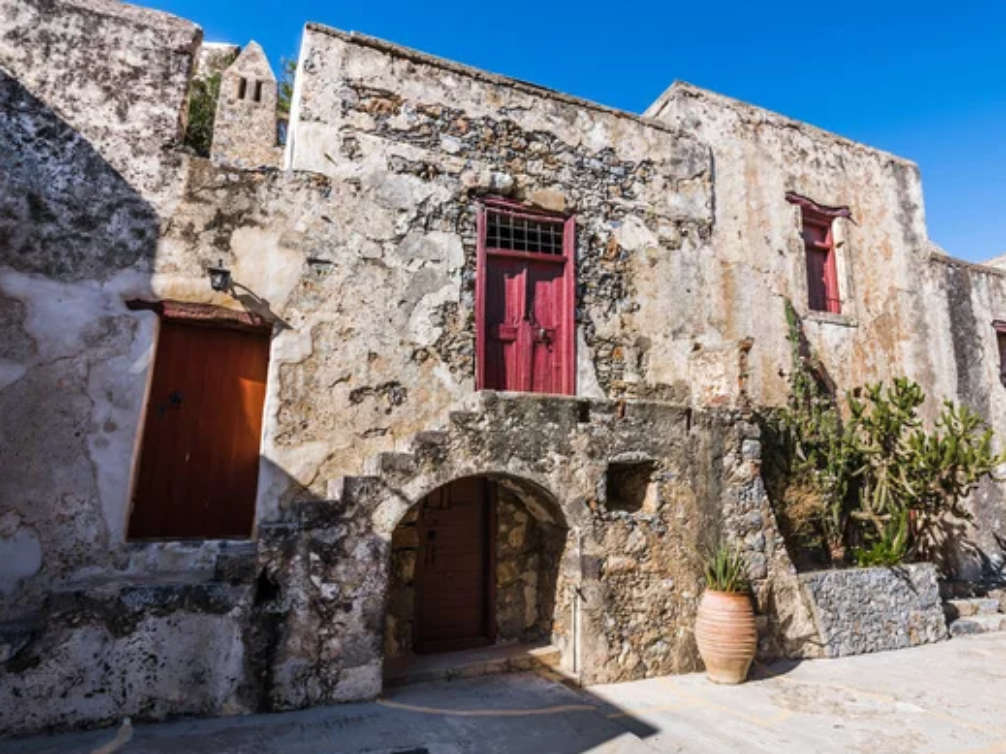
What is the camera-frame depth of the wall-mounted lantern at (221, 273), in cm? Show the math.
Edge pixels: (219, 258), (226, 292)
True size across the line of sight ≈ 33.8 cm
Size in the image = √((226 - 219)² + (292 - 258)²) = 35 px
Focal length ≈ 610 px
Depth = focal length × true size / size in the image = 610 × 33.8 / 35 = 589.1 cm
